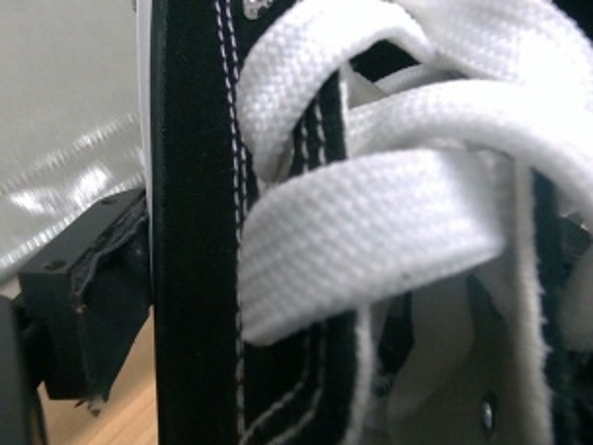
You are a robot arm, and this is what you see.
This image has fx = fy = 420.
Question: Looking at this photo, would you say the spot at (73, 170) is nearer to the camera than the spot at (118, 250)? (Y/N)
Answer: N

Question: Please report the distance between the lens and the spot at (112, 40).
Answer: The spot at (112, 40) appears at a camera distance of 38.3 centimetres.

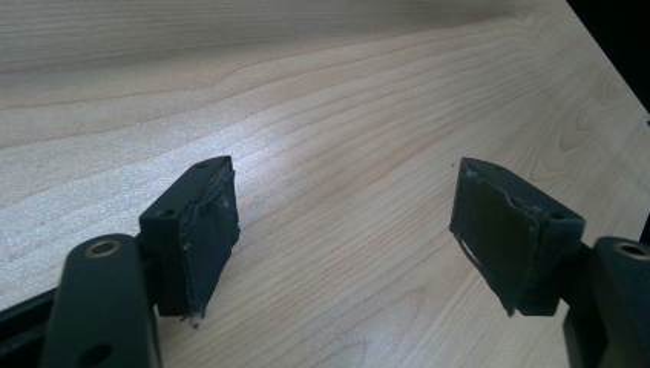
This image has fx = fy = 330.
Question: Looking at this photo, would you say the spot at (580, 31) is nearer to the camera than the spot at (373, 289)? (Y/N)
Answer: N

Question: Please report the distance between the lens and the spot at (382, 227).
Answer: The spot at (382, 227) appears at a camera distance of 15.4 centimetres.

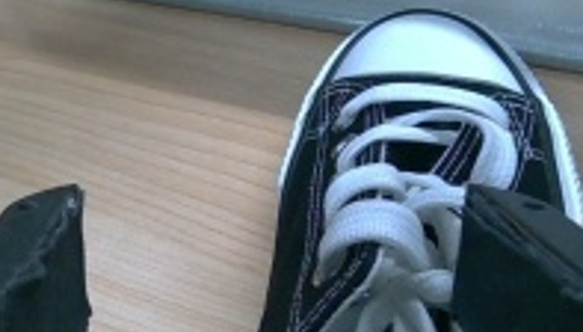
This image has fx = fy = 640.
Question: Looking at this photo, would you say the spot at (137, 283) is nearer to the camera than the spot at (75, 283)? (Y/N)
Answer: N

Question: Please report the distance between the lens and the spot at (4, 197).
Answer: The spot at (4, 197) appears at a camera distance of 27.4 centimetres.

